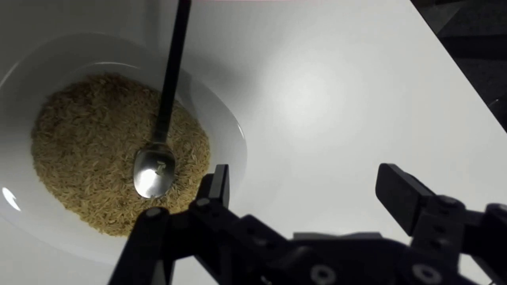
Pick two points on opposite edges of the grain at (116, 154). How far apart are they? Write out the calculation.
Actual size ≈ 15.0 cm
Edge pixels: (83, 220), (151, 88)
Apparent size = √((151 - 83)² + (220 - 88)²) = 148 px
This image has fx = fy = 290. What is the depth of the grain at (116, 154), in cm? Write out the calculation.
Distance = focal length · actual size / apparent size = 290 · 15.0 / 148 = 29.4 cm
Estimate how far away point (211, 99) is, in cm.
28.2
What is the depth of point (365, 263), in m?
0.088
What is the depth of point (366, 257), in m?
0.090
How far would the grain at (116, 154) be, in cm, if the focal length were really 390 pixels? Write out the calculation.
Distance = focal length · actual size / apparent size = 390 · 15.0 / 148 = 39.5 cm
